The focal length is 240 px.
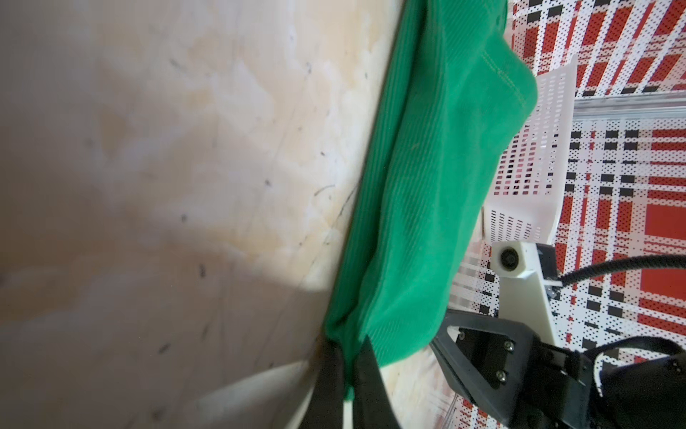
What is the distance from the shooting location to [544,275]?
8.41 inches

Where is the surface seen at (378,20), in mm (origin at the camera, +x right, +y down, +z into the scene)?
(12, -67, 89)

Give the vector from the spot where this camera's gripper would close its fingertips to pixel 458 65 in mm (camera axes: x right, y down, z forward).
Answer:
(49, -111, 11)

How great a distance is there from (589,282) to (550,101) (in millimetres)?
403

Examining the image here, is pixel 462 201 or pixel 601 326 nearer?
pixel 462 201

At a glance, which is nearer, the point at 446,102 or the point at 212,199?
the point at 212,199

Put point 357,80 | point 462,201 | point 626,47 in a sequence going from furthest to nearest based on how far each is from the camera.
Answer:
point 626,47, point 462,201, point 357,80

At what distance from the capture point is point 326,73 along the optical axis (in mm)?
72

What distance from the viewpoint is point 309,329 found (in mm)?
84

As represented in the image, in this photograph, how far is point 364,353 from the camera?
8.1cm

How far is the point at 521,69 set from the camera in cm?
13.9

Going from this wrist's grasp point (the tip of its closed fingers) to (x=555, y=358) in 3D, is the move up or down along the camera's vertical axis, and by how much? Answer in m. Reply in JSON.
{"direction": "down", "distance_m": 0.050}

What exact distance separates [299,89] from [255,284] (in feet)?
0.164

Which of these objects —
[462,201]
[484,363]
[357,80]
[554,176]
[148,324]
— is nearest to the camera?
[148,324]

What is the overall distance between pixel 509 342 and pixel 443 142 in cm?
17.1

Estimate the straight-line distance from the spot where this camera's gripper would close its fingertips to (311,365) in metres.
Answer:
0.014

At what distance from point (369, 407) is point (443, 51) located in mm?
114

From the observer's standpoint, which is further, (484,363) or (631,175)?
(631,175)

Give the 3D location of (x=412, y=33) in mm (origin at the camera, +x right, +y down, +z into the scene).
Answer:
(27, -68, 98)

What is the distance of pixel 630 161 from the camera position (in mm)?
571

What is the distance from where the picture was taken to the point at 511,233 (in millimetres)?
455

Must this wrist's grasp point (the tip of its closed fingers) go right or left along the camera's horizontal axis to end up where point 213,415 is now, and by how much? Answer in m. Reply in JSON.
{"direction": "left", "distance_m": 0.032}

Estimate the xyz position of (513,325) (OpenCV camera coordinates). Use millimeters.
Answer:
(127, 81, 185)

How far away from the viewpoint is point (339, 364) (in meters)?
0.075

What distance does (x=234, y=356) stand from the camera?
0.199 ft

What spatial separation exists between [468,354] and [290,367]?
0.180 metres
